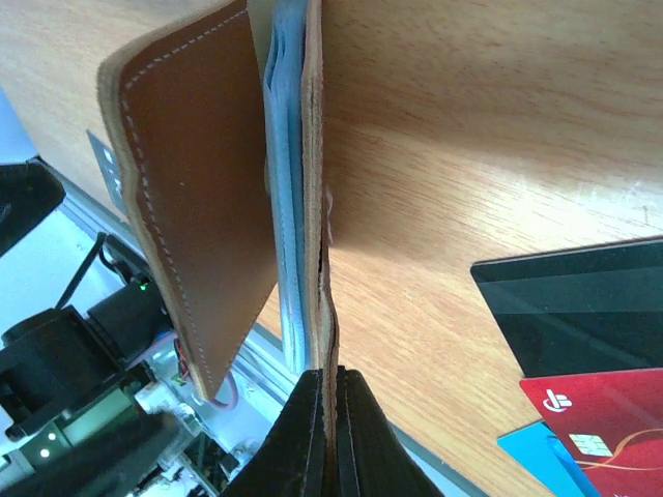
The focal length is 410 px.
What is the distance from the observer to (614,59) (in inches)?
3.08

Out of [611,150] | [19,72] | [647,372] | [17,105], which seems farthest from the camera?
[17,105]

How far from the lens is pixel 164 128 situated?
0.073 metres

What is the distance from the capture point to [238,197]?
105 millimetres

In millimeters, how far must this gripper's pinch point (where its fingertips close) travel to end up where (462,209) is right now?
65

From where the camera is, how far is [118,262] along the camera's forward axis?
0.447 metres

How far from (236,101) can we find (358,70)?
0.043m

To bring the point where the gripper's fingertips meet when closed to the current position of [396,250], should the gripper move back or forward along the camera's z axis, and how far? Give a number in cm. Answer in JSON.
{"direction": "forward", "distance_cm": 5.6}

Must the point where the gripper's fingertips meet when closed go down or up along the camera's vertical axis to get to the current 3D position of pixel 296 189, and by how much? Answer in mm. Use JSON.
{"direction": "up", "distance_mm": 47}

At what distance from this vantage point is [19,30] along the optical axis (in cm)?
29.4

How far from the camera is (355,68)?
119mm

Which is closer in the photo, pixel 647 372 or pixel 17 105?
pixel 647 372

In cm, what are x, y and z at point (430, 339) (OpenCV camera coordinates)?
(4.2, 3.9, 16.8)

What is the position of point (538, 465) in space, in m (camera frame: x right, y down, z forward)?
(0.085, 0.089, 0.164)

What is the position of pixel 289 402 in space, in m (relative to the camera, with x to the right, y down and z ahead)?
(-0.007, 0.029, 0.075)

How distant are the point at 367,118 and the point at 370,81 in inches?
0.46

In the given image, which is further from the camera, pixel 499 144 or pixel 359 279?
pixel 359 279

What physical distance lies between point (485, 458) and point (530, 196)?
14.3 centimetres

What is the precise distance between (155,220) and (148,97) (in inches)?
0.88

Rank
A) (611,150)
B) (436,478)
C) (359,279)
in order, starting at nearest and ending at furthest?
1. (611,150)
2. (359,279)
3. (436,478)

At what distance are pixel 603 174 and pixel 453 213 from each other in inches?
1.65

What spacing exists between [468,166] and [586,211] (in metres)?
0.031

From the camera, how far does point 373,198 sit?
14.4 centimetres

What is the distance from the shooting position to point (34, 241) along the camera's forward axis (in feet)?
1.970

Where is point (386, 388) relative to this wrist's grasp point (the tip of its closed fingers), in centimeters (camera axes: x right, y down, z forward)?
(3.1, 4.3, 12.3)

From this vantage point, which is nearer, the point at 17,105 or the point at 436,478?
the point at 436,478

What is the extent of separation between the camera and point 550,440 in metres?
0.149
